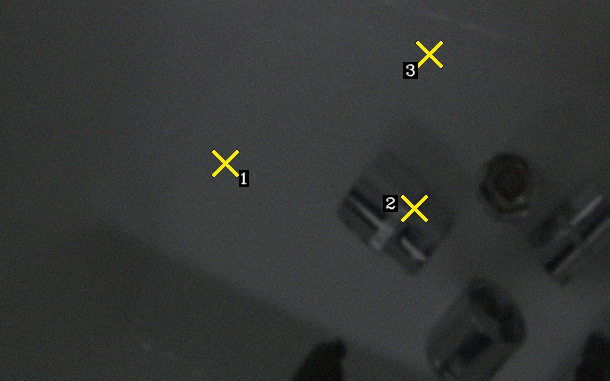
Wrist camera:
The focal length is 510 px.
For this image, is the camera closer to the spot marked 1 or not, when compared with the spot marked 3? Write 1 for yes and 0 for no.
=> 0
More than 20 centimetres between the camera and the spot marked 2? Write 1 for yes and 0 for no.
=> 0
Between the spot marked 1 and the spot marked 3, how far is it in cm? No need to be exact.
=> 8
